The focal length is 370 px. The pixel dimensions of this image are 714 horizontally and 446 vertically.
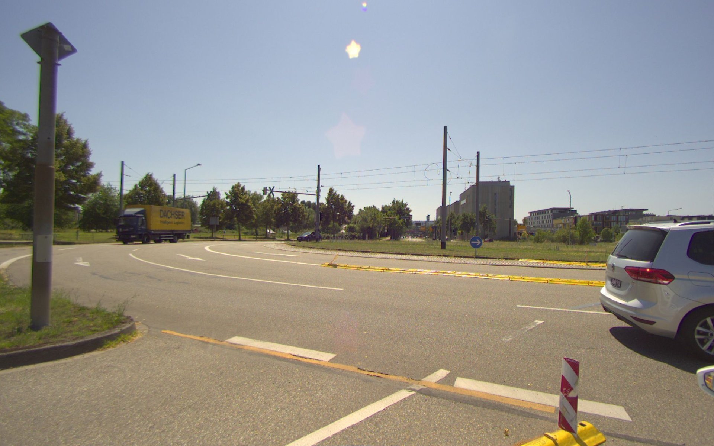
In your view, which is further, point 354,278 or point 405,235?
point 405,235

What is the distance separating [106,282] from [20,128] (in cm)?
3283

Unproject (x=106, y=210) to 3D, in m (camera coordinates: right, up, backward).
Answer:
(-51.11, 2.99, -73.99)

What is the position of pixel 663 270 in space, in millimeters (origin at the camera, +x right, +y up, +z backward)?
(3708, -519, -4464)

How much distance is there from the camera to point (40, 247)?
4555 mm

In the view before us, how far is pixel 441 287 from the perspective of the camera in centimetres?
871

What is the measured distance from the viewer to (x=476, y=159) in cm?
3439

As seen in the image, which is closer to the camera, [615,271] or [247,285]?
[615,271]

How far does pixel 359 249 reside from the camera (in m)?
20.7

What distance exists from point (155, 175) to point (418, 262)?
5517cm

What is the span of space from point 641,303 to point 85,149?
41981 mm

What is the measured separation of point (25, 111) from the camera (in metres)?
31.1

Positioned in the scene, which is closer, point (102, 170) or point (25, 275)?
point (25, 275)

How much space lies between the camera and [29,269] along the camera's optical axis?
11.4 m

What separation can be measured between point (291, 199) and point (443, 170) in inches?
1798

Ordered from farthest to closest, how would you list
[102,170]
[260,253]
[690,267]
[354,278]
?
[102,170], [260,253], [354,278], [690,267]

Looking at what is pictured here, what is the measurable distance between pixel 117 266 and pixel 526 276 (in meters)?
13.3

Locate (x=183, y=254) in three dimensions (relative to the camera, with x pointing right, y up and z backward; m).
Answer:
(-8.35, -1.31, -17.31)

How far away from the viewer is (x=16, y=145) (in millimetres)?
30980

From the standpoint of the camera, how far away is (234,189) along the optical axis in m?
60.1

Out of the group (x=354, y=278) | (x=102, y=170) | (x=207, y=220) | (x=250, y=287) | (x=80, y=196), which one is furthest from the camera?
(x=207, y=220)

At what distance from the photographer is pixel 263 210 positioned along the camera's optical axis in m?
73.7

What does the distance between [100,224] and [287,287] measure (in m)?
82.7
